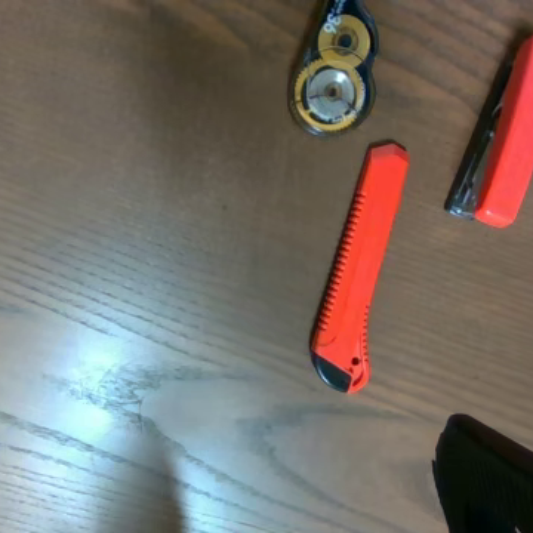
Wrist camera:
> What's the fingertip-to-target distance if the target is the red cutter @ <338, 341> in m?
0.203 metres
